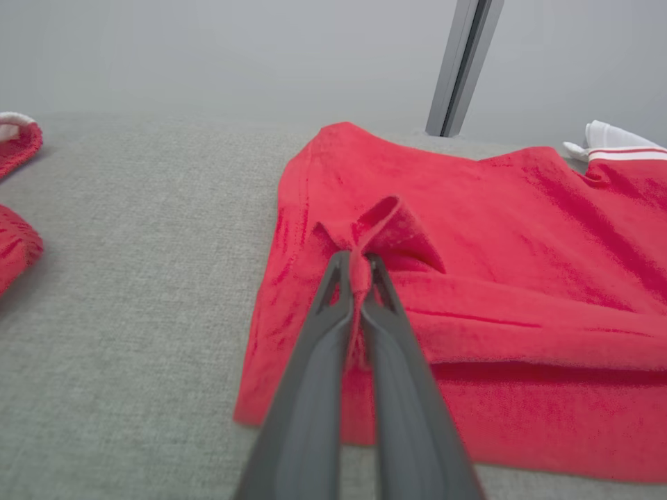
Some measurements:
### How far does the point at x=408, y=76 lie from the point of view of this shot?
529 millimeters

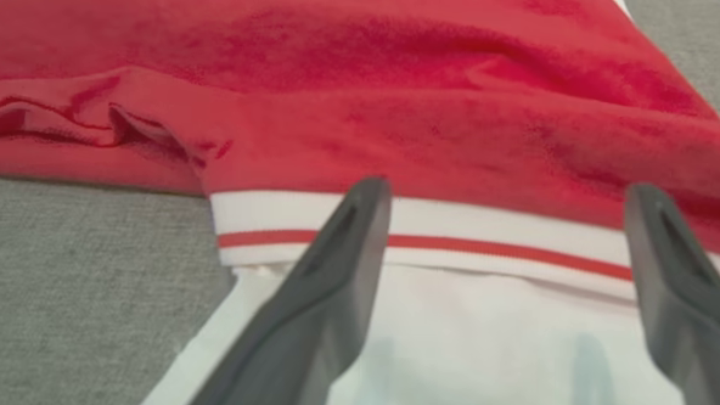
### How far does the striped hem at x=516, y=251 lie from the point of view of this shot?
152 millimeters

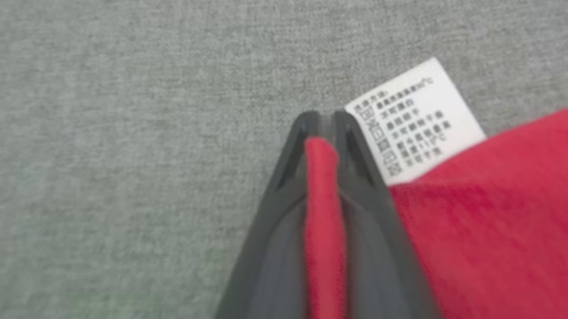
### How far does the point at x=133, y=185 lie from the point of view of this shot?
89 millimeters

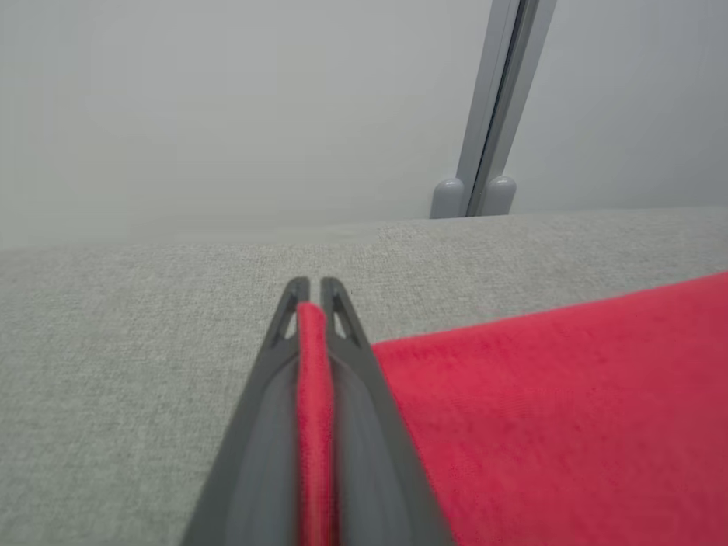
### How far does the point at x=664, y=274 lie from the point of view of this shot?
227 millimeters

